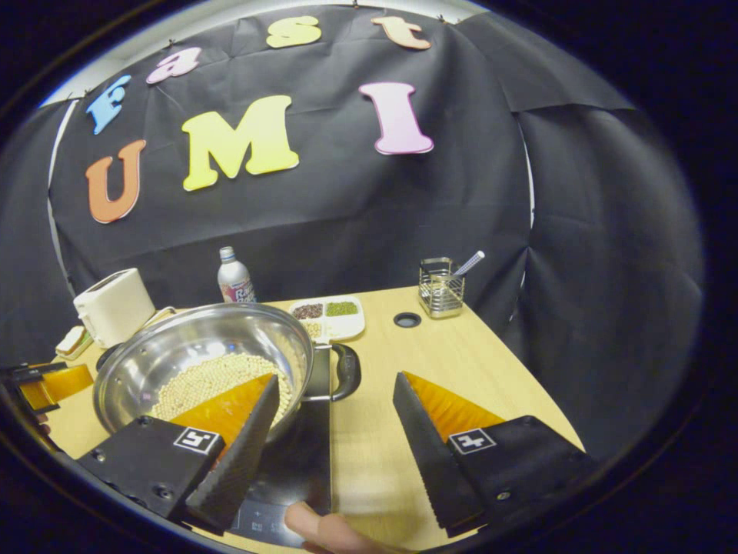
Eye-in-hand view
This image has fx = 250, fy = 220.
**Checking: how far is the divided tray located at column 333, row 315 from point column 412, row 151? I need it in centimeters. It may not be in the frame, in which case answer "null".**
52.8

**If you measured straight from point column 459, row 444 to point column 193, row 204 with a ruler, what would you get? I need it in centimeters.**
80.9

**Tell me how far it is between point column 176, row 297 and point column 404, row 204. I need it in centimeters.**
81.1

